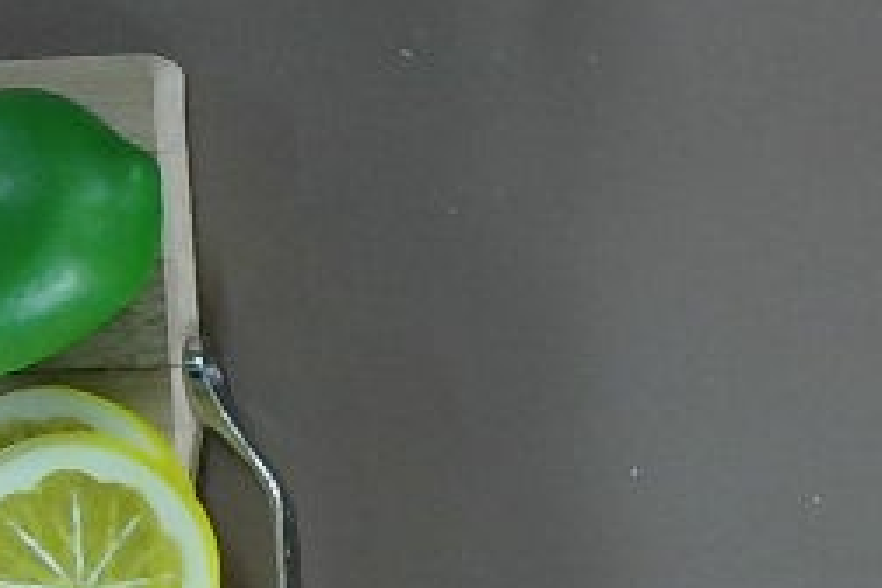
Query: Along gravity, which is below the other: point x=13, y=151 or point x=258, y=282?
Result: point x=258, y=282
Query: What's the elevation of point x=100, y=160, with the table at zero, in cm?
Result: approximately 5.0 centimeters
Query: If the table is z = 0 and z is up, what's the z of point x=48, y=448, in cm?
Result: approximately 3.1 centimeters
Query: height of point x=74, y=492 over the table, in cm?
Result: approximately 3.1 centimeters
